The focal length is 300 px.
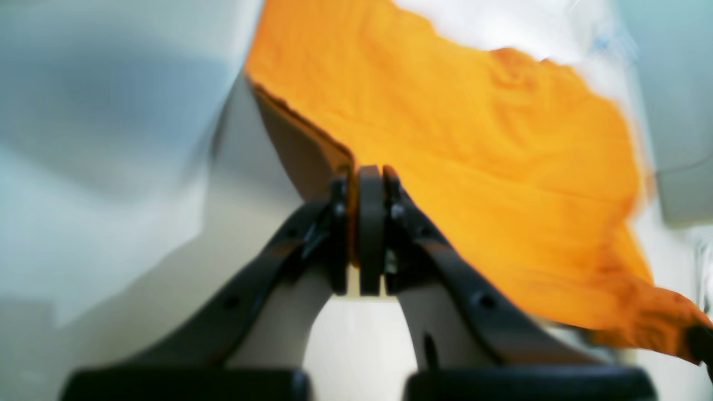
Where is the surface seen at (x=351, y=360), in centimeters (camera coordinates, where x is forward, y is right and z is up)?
(22.7, -0.8, -11.8)

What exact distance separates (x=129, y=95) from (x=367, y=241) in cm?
22.1

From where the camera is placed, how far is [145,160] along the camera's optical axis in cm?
20.5

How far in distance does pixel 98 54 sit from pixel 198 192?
0.120 m

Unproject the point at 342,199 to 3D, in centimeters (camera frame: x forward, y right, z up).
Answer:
(9.8, -0.7, 0.2)

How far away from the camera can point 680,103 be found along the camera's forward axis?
24.05 inches

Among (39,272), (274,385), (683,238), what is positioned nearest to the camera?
(274,385)

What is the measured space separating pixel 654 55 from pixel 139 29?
95.2cm

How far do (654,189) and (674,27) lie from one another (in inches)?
14.53

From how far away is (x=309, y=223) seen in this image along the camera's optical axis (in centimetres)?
8.7

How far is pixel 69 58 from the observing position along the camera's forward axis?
0.662 ft

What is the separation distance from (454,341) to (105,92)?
265mm

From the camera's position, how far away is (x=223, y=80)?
0.243 metres

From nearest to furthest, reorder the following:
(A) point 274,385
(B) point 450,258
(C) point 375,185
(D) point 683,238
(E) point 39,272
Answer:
(A) point 274,385
(B) point 450,258
(C) point 375,185
(E) point 39,272
(D) point 683,238

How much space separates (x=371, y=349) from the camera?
9.28 inches

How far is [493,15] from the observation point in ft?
1.582

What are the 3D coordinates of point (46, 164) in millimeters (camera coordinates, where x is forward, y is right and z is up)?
(181, -193, 24)

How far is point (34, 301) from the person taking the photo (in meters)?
0.161

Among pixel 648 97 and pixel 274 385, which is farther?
pixel 648 97

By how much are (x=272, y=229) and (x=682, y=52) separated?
911 millimetres

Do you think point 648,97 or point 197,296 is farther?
point 648,97

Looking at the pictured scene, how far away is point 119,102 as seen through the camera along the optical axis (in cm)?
20.8

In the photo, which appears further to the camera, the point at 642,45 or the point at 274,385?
the point at 642,45
